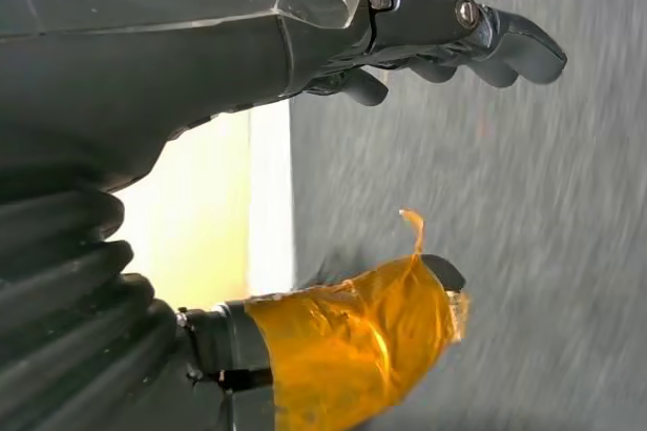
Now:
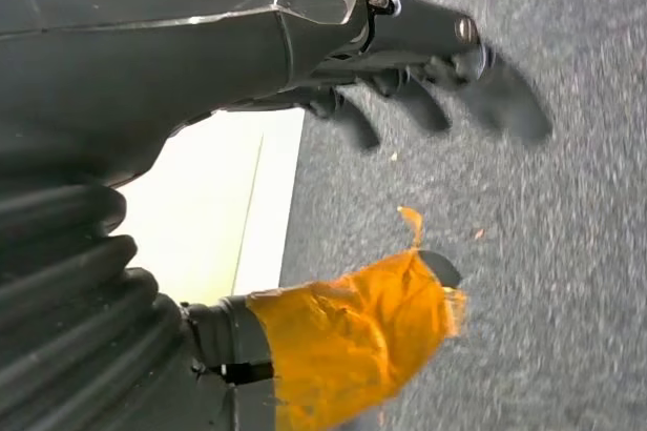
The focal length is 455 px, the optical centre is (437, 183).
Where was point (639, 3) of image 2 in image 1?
out of view
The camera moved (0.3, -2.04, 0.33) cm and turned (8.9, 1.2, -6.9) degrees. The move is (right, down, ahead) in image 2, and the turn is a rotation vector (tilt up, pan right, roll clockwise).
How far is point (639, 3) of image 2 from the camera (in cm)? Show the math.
Match in image 1: out of view, so can't triangulate
Depth by eye ≈ 64.1 cm
